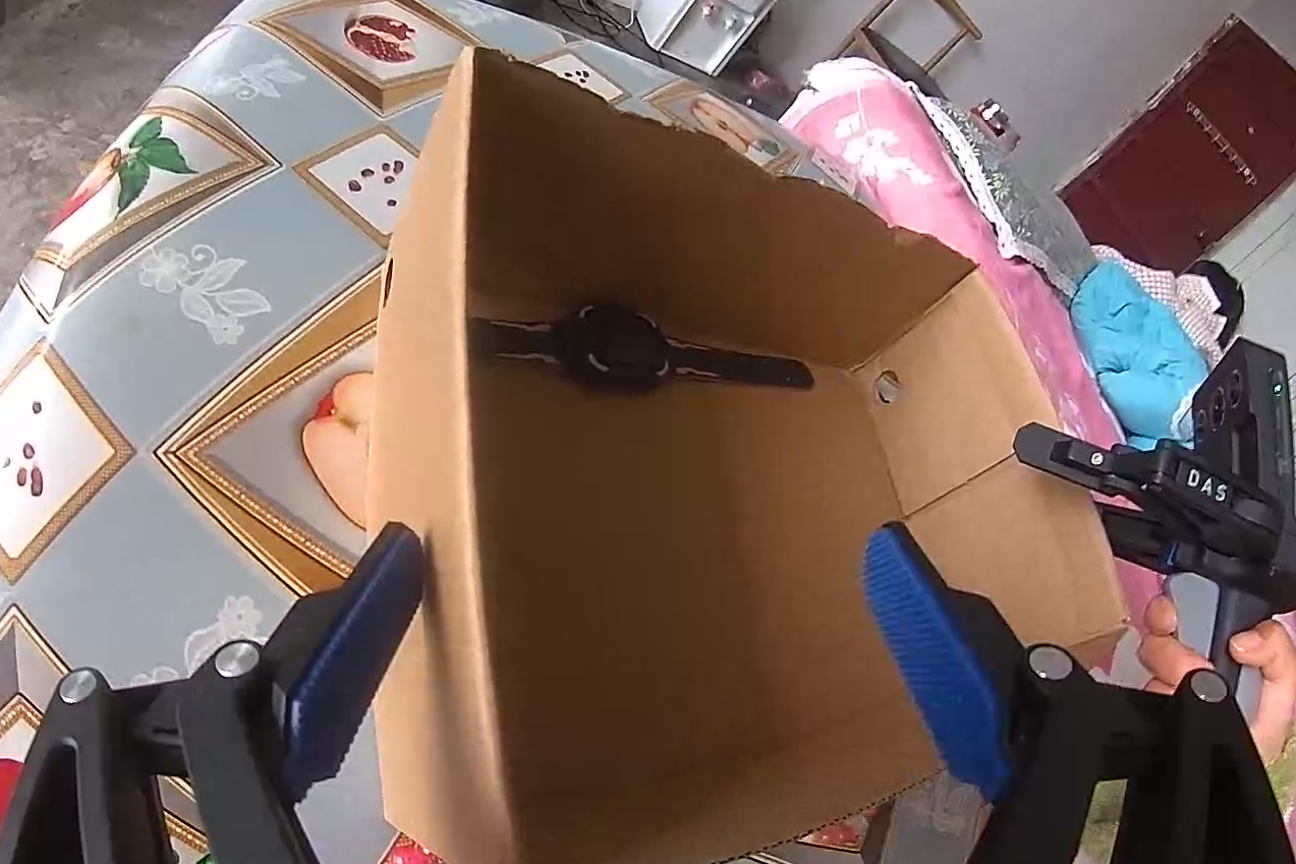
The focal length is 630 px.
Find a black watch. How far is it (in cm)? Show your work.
Position in the image: (626, 353)
Opposite edges: (643, 314), (643, 392)
Size in the image = 392 - 314 = 78 px
Physical size ~ 3.4 cm
Distance = focal length * physical size / size in the image = 630 * 3.4 / 78 = 27.5 cm
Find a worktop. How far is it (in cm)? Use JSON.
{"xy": [128, 338], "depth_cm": 16.8}
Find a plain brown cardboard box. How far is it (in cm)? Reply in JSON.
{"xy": [637, 601], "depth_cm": 21.4}
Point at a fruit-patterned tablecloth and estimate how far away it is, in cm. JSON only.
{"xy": [158, 297], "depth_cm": 18.1}
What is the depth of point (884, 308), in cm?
31.0
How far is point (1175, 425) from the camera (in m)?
0.591
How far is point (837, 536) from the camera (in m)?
0.279
